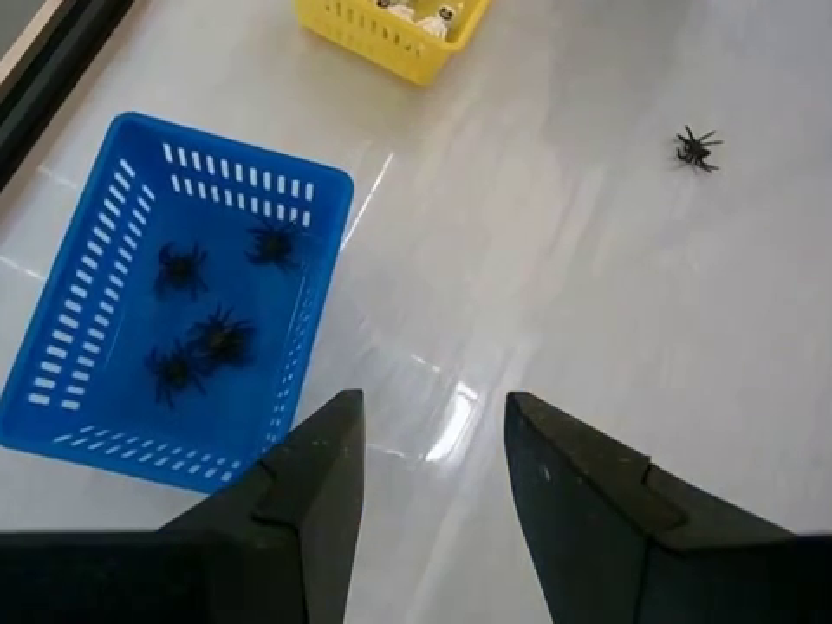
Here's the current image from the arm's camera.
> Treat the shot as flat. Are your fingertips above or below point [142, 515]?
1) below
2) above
2) above
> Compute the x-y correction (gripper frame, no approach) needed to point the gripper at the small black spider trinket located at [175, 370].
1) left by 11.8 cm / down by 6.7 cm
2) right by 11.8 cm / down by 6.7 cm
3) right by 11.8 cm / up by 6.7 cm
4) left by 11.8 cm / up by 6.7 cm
1) left by 11.8 cm / down by 6.7 cm
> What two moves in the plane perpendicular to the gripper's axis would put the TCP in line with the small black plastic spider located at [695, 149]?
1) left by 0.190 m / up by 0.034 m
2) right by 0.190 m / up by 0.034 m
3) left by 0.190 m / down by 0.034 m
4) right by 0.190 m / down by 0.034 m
2) right by 0.190 m / up by 0.034 m
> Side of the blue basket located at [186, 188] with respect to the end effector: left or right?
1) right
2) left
2) left
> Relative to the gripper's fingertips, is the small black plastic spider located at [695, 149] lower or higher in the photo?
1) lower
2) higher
2) higher
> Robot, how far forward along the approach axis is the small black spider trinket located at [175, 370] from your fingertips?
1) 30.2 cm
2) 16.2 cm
2) 16.2 cm
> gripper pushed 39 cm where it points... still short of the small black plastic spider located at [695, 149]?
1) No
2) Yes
1) No
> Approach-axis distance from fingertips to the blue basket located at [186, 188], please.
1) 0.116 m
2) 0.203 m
2) 0.203 m
